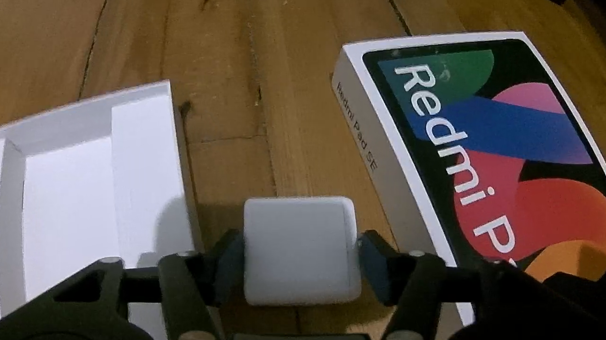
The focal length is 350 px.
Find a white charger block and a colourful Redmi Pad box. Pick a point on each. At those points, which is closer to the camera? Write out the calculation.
White charger block: pixel (301, 250), depth ~ 14.8 cm
Colourful Redmi Pad box: pixel (483, 160), depth ~ 17.9 cm
Depths: 14.8 < 17.9
Closer to the camera: white charger block
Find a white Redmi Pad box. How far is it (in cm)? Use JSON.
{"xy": [47, 194], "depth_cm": 17.9}
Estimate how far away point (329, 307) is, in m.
0.17
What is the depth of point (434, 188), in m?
0.17
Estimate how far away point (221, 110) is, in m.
0.22
